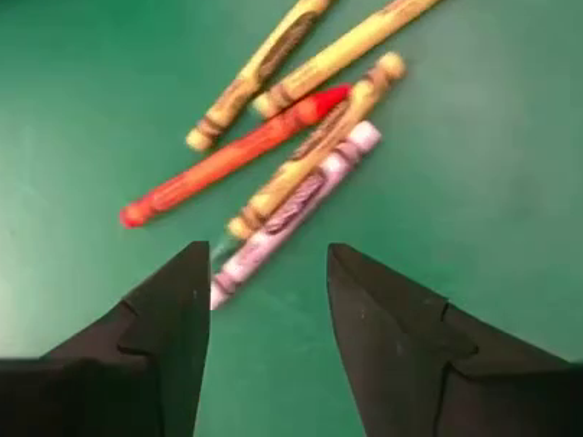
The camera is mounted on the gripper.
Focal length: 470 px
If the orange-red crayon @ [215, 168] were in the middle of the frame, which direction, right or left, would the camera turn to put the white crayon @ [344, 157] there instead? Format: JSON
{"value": "right"}

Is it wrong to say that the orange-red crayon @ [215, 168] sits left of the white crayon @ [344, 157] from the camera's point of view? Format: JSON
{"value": "no"}

